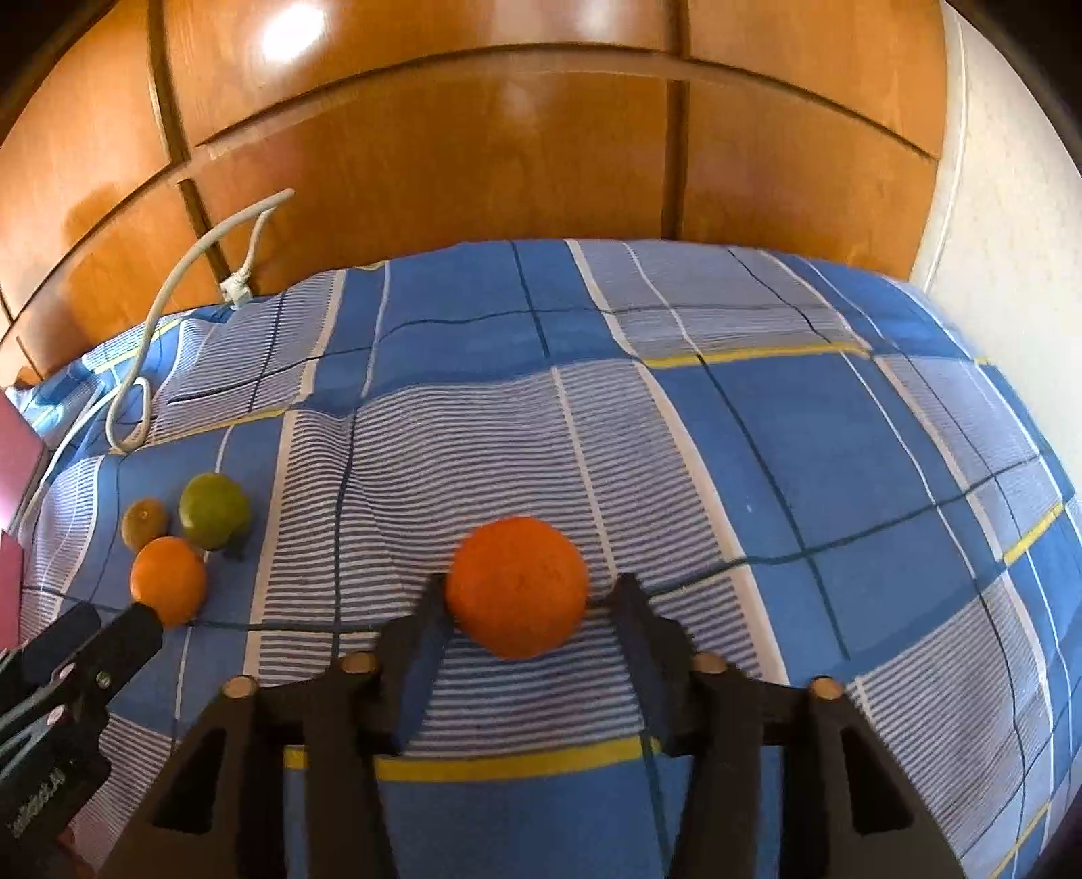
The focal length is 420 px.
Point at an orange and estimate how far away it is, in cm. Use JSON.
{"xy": [516, 578], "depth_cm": 9.5}
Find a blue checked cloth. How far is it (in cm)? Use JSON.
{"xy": [775, 437], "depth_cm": 15.7}
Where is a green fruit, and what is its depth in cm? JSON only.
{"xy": [216, 514], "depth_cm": 12.8}
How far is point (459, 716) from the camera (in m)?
0.104
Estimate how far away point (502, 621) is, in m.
0.094
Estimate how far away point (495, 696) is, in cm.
10.7
